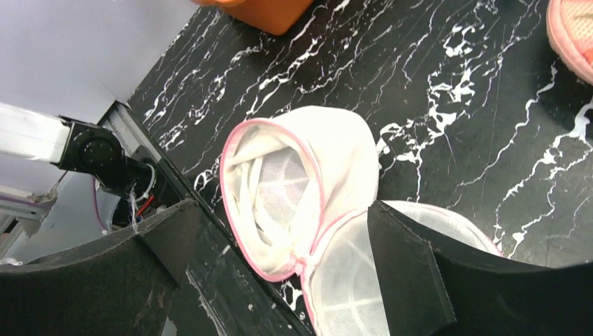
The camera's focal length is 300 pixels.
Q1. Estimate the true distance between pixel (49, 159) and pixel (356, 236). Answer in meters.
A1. Pixel (49, 159) and pixel (356, 236) are 0.373m apart.

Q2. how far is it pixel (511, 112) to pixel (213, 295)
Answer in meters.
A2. distance from pixel (511, 112) to pixel (213, 295) is roughly 0.361m

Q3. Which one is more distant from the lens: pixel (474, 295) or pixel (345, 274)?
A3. Comparing pixel (345, 274) and pixel (474, 295), the more distant object is pixel (345, 274).

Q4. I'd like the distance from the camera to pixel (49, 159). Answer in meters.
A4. The distance from the camera to pixel (49, 159) is 0.364m.

